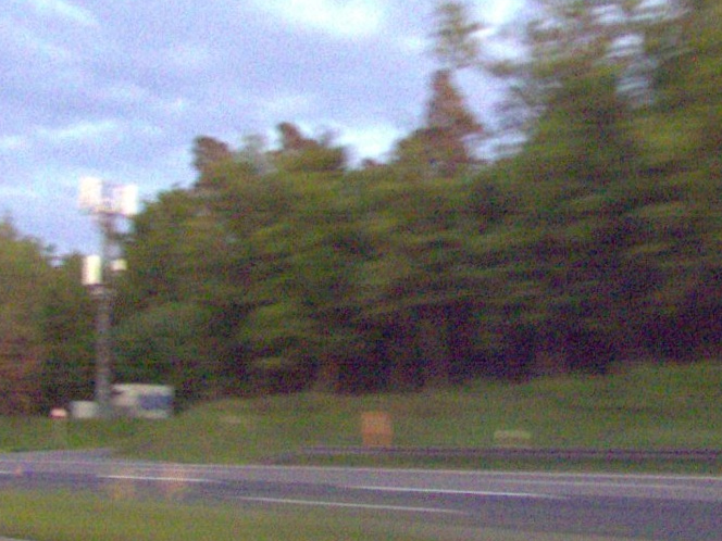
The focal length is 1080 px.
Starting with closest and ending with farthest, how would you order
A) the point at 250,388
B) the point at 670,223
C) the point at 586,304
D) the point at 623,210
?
the point at 670,223
the point at 623,210
the point at 586,304
the point at 250,388

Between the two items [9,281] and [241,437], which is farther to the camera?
[9,281]

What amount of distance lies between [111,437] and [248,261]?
23074mm

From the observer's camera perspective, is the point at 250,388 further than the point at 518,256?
Yes

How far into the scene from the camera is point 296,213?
182 feet

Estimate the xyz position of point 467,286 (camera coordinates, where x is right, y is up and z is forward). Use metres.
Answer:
(4.52, -0.63, 45.82)

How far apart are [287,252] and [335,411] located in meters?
7.68

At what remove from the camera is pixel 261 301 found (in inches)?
2103

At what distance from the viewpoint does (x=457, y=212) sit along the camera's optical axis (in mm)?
47847

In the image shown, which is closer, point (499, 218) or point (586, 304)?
point (586, 304)

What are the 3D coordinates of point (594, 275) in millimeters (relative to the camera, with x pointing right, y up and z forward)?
(9481, -116, 43588)

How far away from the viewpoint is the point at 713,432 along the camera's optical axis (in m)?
33.2

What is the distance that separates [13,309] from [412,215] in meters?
43.4

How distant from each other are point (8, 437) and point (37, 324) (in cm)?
893

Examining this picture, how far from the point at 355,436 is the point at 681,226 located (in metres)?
18.4

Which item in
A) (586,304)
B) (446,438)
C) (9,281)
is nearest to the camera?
(446,438)

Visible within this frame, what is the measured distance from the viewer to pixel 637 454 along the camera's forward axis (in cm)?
3260

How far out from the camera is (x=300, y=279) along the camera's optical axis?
5183 centimetres

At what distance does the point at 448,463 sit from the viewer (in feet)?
122

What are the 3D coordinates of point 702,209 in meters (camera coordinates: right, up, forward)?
(11.48, 2.08, 35.73)

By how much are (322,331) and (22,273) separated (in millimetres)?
36526

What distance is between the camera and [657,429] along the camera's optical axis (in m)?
35.0

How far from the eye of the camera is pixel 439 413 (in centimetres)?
4706
